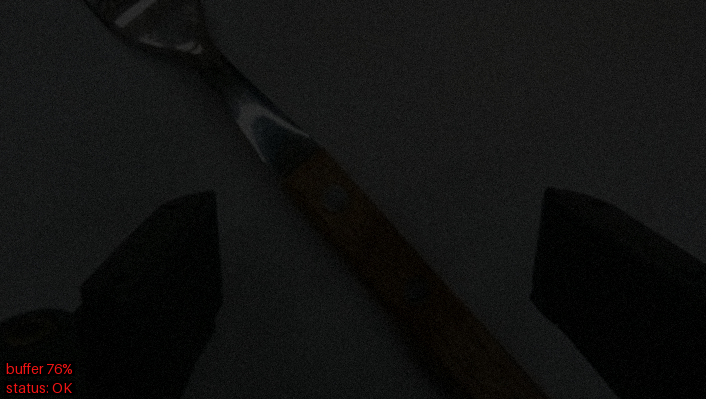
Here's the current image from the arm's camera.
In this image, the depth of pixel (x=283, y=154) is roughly 11.2 cm.
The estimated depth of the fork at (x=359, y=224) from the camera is 10.8 cm.
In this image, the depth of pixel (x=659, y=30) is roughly 14.1 cm.
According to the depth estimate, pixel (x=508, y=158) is 12.7 cm from the camera.
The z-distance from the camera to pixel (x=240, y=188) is 11.6 cm.
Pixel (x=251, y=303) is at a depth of 11.2 cm.
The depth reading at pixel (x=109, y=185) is 11.1 cm.
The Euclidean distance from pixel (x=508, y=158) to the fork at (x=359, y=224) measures 4.6 cm.
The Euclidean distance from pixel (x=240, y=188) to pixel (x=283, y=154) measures 1.4 cm.
